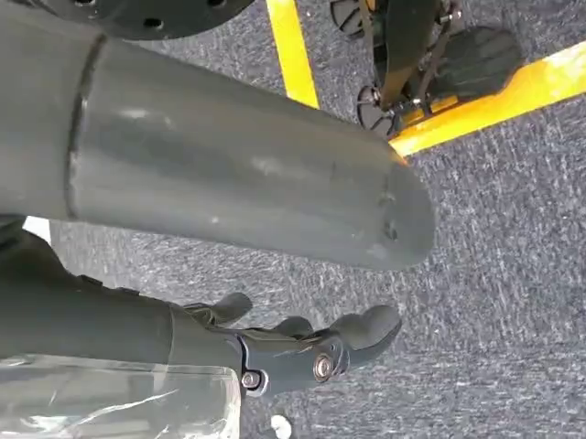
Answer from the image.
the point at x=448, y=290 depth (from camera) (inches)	21
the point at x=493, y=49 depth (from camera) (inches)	19
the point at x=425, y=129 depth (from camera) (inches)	22
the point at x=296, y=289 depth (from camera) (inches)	27
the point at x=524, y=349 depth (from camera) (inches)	19
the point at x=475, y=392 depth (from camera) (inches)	21
